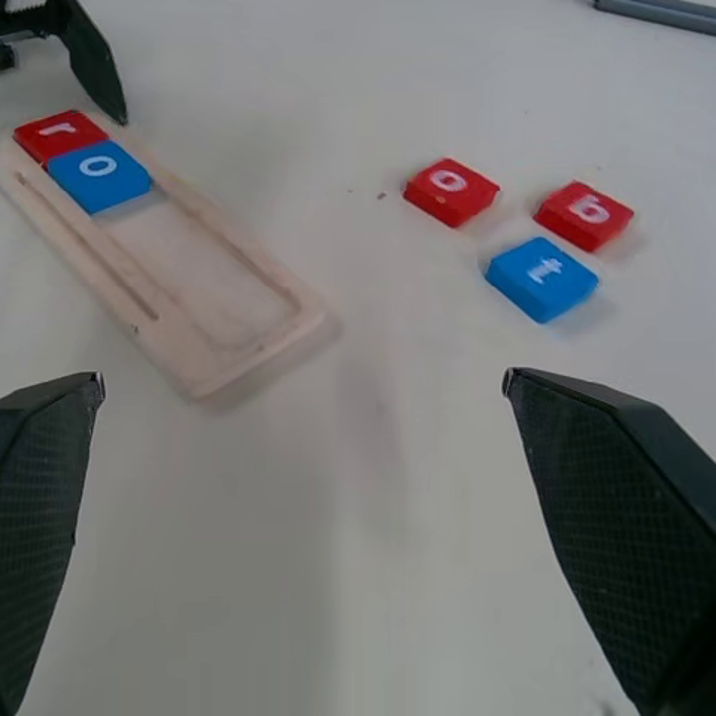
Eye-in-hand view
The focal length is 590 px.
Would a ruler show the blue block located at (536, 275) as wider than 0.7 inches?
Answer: yes
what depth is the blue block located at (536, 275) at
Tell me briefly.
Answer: 9.0 inches or so.
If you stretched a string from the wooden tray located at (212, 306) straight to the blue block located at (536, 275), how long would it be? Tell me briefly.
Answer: approx 5.0 inches
